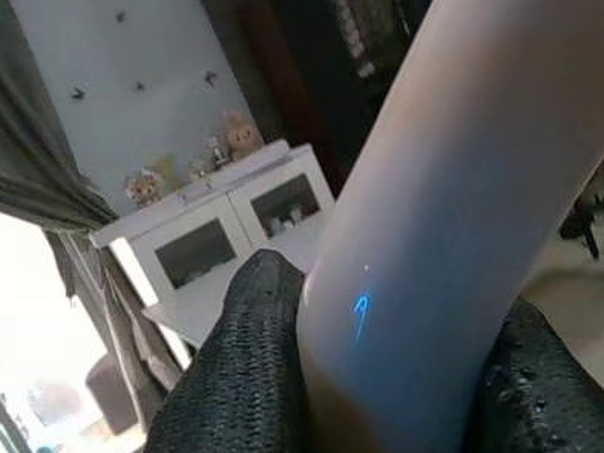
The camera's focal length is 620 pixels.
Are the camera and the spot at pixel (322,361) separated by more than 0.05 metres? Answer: Yep.
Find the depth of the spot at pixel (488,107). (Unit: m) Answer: 0.064 metres.
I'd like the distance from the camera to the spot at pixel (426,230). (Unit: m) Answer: 0.065 metres.
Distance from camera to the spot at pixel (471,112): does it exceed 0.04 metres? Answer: Yep.
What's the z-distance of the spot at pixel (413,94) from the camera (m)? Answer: 0.068 metres.
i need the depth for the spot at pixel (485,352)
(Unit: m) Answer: 0.068 metres.
